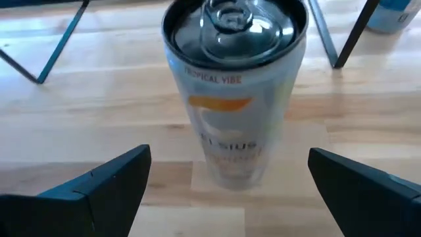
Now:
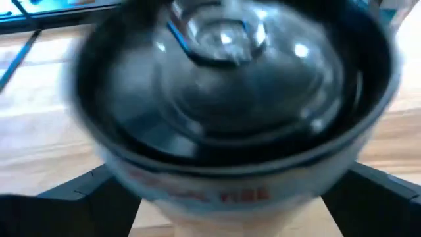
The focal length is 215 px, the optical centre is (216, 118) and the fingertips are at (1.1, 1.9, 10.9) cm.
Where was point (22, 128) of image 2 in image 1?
[78, 82]
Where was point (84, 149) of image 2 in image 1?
[124, 102]
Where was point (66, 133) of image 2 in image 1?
[111, 90]
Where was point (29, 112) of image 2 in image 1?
[84, 70]
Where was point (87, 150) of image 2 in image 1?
[126, 103]
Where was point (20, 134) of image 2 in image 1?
[77, 87]
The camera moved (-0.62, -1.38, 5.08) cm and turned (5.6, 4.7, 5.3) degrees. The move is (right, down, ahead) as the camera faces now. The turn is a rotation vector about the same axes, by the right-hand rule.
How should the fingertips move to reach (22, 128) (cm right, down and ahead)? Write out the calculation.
Match in image 1: (78, 82)
Lens distortion: small
Corrected for the turn = (78, 82) rotated by (-5.6, -4.7, -5.3) degrees = (51, 116)
Parallax in x = 51 − 22 = 29 px
Pixels from centre = 51 − 216 = -165 px
Depth = (focal length × move right − pixels from centre × move ahead) / parallax = (215 × (-0.62) − (-165) × 5.08) / 29 = (-133.3 − (-838.2)) / 29 = 704.9 / 29 = 24.3 cm
Right of the camera ≈ -22.3 cm
Down from the camera ≈ 1.1 cm
From the fingertips = (right, down, depth) − fingertips = (-22.3, 1.1, 24.3) − (1.1, 1.9, 10.9) = (-23.4, -0.8, 13.4) cm
Between the fingers? no
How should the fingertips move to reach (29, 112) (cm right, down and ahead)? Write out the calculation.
Match in image 1: (84, 70)
Lens distortion: small
Corrected for the turn = (84, 70) rotated by (-5.6, -4.7, -5.3) degrees = (57, 103)
Parallax in x = 57 − 29 = 28 px
Pixels from centre = 57 − 216 = -159 px
Depth = (focal length × move right − pixels from centre × move ahead) / parallax = (215 × (-0.62) − (-159) × 5.08) / 28 = (-133.3 − (-807.72)) / 28 = 674.42 / 28 = 24.1 cm
Right of the camera ≈ -21.2 cm
Down from the camera ≈ -0.7 cm
From the fingertips = (right, down, depth) − fingertips = (-21.2, -0.7, 24.1) − (1.1, 1.9, 10.9) = (-22.3, -2.6, 13.2) cm
Between the fingers? no
